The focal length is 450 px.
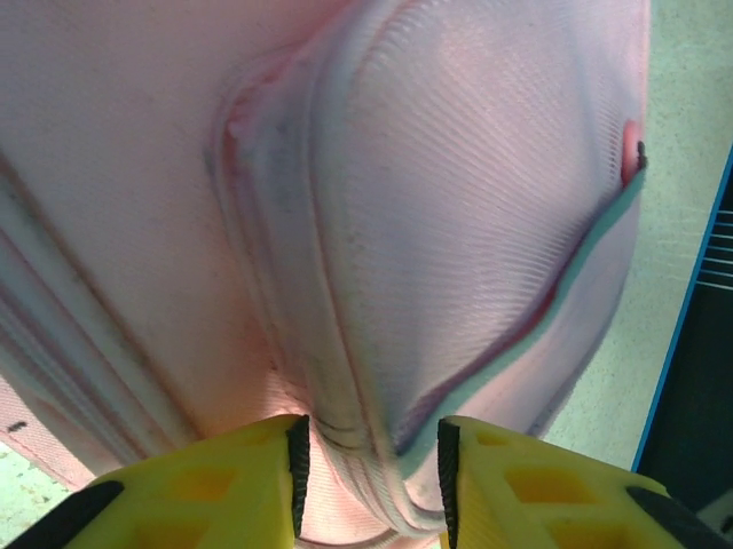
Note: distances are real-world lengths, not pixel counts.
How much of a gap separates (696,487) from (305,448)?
0.76 m

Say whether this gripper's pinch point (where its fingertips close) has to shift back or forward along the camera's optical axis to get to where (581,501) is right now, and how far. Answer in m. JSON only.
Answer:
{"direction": "back", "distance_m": 0.032}

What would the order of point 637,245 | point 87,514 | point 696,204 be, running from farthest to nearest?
point 696,204
point 637,245
point 87,514

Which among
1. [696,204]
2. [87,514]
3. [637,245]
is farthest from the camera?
[696,204]

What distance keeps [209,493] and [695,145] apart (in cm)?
64.4

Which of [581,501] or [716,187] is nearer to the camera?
[581,501]

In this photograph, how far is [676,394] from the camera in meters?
0.66

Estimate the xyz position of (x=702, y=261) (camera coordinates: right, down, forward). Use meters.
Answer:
(0.505, -0.019, 0.663)

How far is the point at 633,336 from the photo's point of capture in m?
0.52

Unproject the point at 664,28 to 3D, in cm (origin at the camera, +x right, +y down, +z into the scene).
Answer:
(27.5, -22.7, 40.6)

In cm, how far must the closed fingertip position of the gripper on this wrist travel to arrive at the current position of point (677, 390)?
74.2

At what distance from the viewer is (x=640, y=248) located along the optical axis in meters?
0.48

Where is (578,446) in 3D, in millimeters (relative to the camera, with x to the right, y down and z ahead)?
(233, 189, 484)

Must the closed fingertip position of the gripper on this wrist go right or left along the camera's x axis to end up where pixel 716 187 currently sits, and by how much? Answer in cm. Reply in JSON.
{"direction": "right", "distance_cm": 48.2}

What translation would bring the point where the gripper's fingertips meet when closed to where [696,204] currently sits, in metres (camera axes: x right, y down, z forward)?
(0.426, -0.125, 0.477)

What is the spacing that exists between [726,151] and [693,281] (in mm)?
187

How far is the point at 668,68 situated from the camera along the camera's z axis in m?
0.43

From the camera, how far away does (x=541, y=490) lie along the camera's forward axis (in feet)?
0.23

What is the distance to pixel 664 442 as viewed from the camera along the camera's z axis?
65.5 cm

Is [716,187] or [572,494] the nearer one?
[572,494]

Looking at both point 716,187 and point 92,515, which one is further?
point 716,187

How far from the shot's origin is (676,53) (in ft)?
1.42

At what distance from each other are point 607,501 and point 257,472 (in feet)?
0.16

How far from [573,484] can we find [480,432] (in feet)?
0.06

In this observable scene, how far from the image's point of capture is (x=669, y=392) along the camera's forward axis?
662 mm

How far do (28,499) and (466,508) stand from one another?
6.66 inches

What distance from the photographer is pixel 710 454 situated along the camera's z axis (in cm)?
61.6
